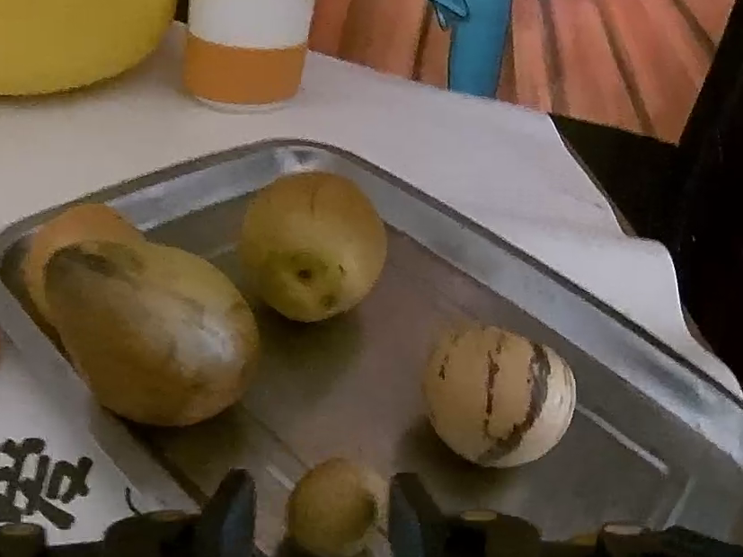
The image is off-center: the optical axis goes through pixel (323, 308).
> Please state where the striped melon is relative to the camera as three numbers (x, y, z) in cm, using axes x right, y down, z forward.
(5.2, 2.0, 18.7)
> What is the position of the pear in cm, measured from the camera along the axes x right, y down, z forward?
(-0.3, -2.7, 22.6)
> quick one: x, y, z of the long brownish papaya from the camera in cm? axes x right, y down, z forward.
(-4.2, 0.1, 16.8)
> What are the coordinates, in cm, of the orange-white jar in a camera-centered frame with axes x right, y down, z forward?
(-4.1, -17.9, 36.2)
